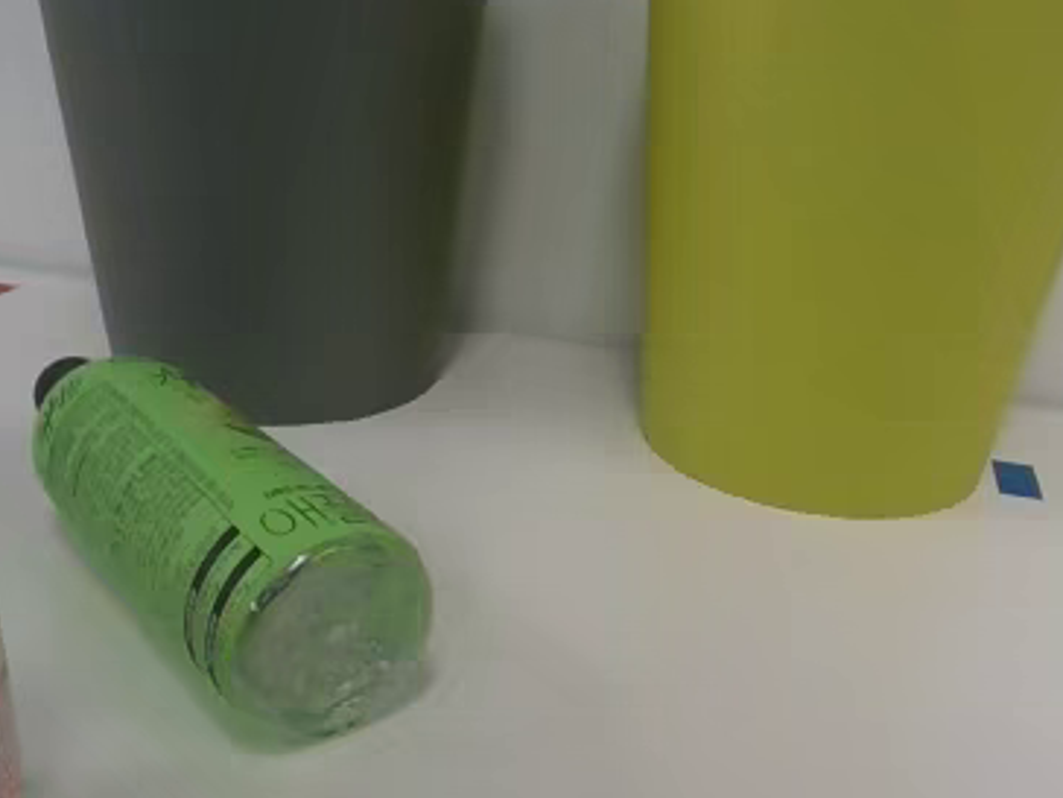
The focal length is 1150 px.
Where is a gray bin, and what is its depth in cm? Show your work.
Pixel: (267, 100)
Endpoints: (63, 106), (464, 147)
Apparent size = √((464 - 63)² + (147 - 106)²) = 403 px
Physical size ≈ 16.5 cm
Depth = focal length · physical size / apparent size = 1150 · 16.5 / 403 = 47.1 cm
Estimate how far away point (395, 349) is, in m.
0.524
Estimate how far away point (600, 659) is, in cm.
36.6
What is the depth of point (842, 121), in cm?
39.1
